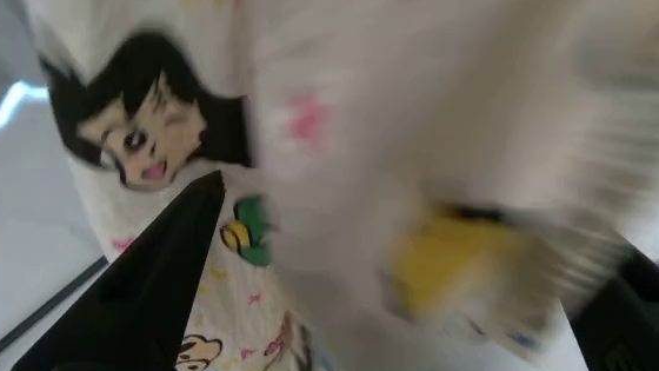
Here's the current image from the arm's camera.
the depth at the surface at (59, 230)? [mm] Roughly is fine. Write numbers in words.
Eight hundred fifty-four millimetres.

i need the depth for the surface at (0, 296)
[mm] Roughly is fine. Write numbers in words.
Seven hundred seventy-four millimetres.

Compare the surface at (34, 113) with the surface at (86, 263): which one is closer to the camera?
The surface at (86, 263).

What depth does the camera see the surface at (34, 289) at? [mm] Roughly is fine. Write numbers in words.
Seven hundred eighty-eight millimetres.

what's the real distance the surface at (54, 236) to the surface at (0, 296)
[mm] Roughly is fine. Write numbers in words.
One hundred forty-four millimetres.

